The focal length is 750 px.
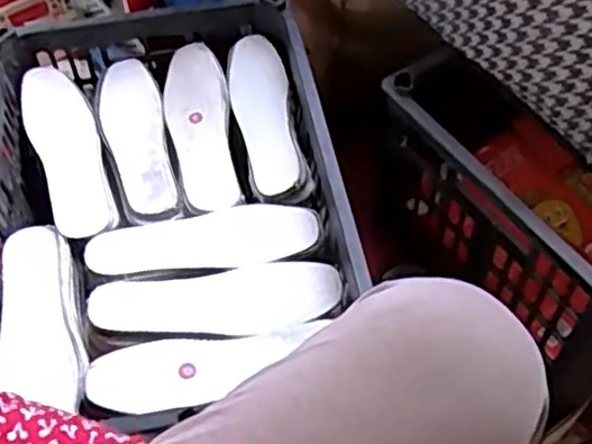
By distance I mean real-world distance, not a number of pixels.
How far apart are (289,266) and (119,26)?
13.82 inches

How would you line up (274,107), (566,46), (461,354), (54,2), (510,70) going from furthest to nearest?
(54,2) > (274,107) > (510,70) > (566,46) > (461,354)

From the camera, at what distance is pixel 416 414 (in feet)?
1.29

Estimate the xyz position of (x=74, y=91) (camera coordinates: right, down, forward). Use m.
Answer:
(-0.259, -0.152, 0.862)

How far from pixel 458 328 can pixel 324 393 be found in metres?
0.08

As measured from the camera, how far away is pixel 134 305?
688 mm

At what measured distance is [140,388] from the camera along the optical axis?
63.0cm

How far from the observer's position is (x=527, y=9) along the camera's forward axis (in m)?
0.66

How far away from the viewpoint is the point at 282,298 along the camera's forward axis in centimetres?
68.8

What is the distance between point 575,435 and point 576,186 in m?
0.30

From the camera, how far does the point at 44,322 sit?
0.68m

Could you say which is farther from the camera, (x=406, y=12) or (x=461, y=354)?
(x=406, y=12)

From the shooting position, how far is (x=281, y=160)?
77.2 cm

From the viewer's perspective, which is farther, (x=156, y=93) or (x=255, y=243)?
(x=156, y=93)

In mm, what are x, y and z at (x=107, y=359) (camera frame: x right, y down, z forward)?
(-162, 117, 640)

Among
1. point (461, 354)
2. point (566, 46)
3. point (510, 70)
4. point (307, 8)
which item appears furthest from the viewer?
point (307, 8)

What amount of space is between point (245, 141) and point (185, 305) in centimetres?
20.7

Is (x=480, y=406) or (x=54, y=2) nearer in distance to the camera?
(x=480, y=406)

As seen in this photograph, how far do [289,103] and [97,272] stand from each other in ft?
0.92

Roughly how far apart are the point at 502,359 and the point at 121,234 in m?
0.44

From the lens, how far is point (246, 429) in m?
0.41

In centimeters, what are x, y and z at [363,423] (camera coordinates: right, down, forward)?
(3.5, 10.4, 39.3)

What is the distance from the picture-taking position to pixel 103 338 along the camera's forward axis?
2.203 ft
